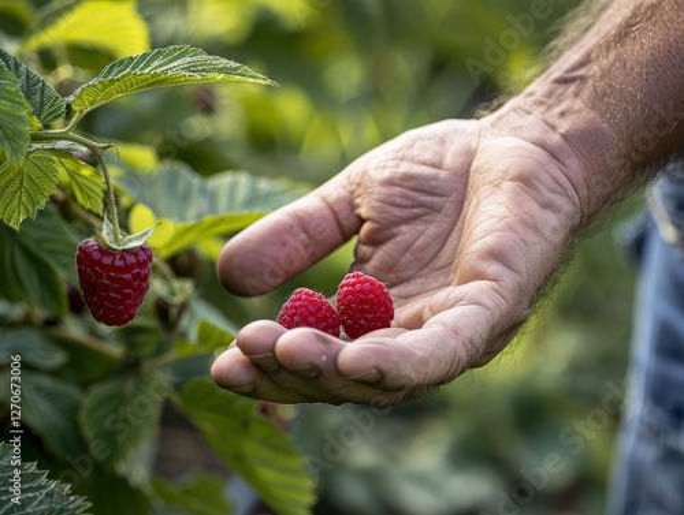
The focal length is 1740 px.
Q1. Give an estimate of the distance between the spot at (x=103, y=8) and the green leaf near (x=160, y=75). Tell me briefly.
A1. Somewhere around 181 millimeters.

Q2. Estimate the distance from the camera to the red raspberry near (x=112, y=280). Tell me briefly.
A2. 492 millimeters, roughly.

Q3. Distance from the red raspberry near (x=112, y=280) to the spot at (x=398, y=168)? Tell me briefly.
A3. About 154 millimeters apart.

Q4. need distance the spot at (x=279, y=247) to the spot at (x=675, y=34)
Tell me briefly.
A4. Straight line: 164 millimeters.

